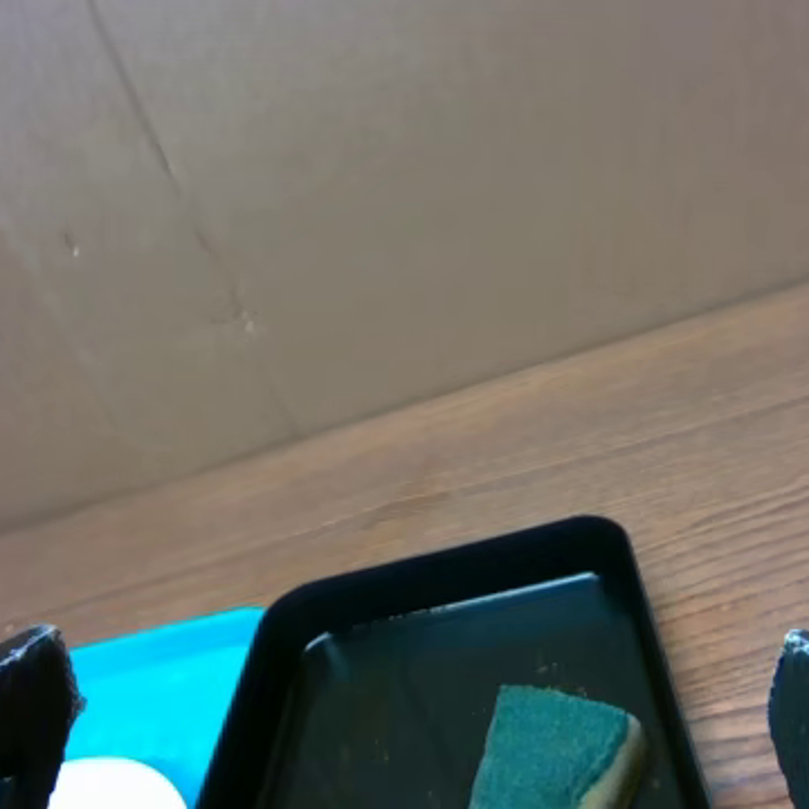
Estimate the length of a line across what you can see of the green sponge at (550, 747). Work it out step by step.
Physical size ≈ 5.8 cm
Edges: (484, 747), (643, 747)
Size in the image = 643 - 484 = 159 px
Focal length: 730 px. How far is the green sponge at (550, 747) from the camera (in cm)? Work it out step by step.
Distance from the camera = focal length * physical size / size in the image = 730 * 5.8 / 159 = 26.6 cm
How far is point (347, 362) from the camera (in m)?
0.631
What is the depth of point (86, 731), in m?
0.402
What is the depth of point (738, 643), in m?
0.310
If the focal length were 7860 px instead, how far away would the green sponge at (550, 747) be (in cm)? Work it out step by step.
Distance from the camera = focal length * physical size / size in the image = 7860 * 5.8 / 159 = 286.7 cm
